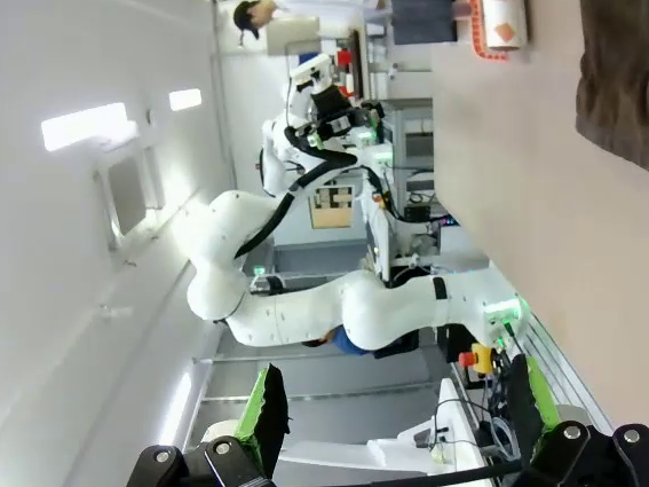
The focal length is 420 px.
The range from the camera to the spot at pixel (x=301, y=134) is 27.8 in.
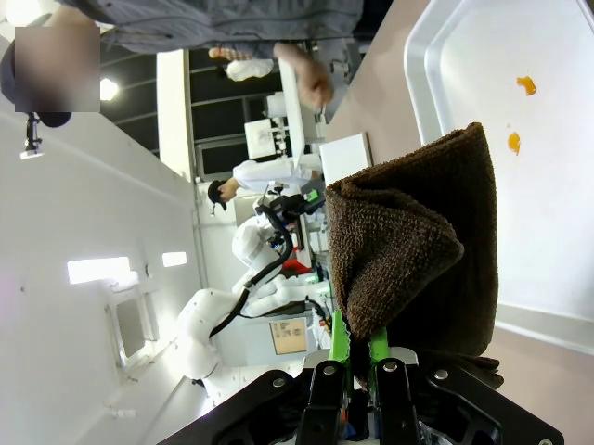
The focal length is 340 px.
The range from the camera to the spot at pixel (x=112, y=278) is 106.1 in.
